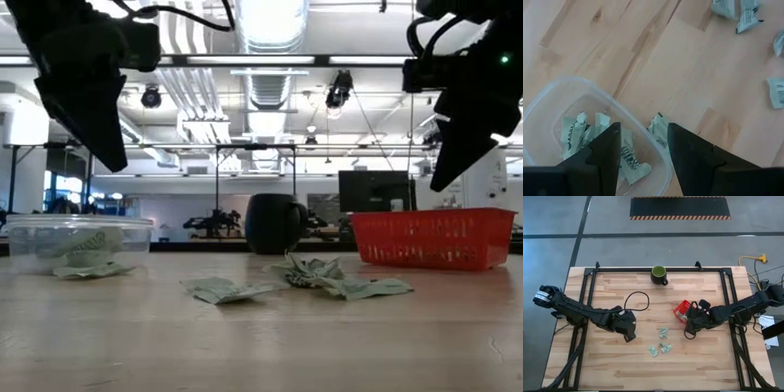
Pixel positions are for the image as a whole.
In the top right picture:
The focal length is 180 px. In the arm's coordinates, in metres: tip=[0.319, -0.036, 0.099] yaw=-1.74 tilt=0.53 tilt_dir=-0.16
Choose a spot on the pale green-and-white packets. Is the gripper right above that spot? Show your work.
Pale green-and-white packets: at (576, 133)
Spot straight below the gripper: (638, 130)
Gap right in the picture ≈ -0.065 m
Gap up in the picture ≈ -0.003 m
Picture right, in the arm's axes = (cos(yaw), sin(yaw)) = (cos(-1.74), sin(-1.74)) = (-0.168, -0.986)
Picture up, in the arm's axes = (-sin(yaw), cos(yaw)) = (0.986, -0.168)
Move = gap right · picture right + gap up · picture up = -0.065 · (-0.168, -0.986) + (-0.003) · (0.986, -0.168) = (0.008, 0.065) m
Goal = tip + move = (0.319, -0.036) + (0.008, 0.065) = (0.327, 0.029) m
Length of the move = √(0.008² + 0.065²) = 0.065 m
Lined up (within 0.02 m)? 0.065 ≥ 0.02, so no
